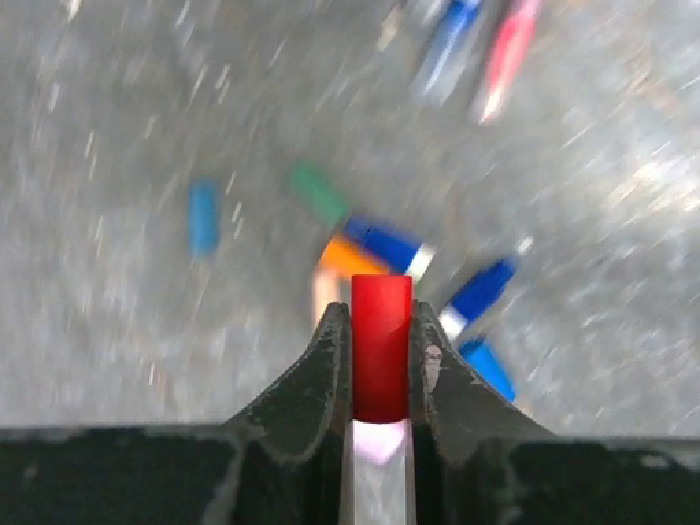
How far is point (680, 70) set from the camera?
0.22 m

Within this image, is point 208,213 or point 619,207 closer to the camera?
point 619,207

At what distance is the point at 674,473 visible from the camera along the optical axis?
3.2 cm

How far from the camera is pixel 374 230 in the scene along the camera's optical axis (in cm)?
26.2

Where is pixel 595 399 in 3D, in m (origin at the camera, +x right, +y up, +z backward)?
(0.114, -0.064, -0.270)

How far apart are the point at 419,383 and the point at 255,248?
0.20 meters

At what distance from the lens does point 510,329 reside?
26.8 cm

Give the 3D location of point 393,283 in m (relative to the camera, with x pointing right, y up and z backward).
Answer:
(0.010, -0.004, -0.128)

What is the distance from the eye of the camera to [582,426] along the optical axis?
27.5 centimetres

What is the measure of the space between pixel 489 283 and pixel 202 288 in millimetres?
139

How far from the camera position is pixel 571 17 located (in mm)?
224

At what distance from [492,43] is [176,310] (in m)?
0.20

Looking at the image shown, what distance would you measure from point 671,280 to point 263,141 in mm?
189

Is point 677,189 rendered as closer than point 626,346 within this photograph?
Yes

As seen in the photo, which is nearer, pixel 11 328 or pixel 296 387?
pixel 296 387

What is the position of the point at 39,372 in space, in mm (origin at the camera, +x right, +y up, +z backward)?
(-166, -59, -331)

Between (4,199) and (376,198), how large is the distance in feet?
0.61

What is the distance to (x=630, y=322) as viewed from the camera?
0.839 feet

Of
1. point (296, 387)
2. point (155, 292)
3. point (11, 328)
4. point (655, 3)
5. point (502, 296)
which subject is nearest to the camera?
point (296, 387)

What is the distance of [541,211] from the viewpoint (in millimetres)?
250

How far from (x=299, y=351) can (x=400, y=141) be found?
0.11 metres

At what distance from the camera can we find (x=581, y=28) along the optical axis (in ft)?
0.74

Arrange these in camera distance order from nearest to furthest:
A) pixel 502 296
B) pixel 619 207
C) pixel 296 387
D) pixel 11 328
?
pixel 296 387 → pixel 619 207 → pixel 502 296 → pixel 11 328
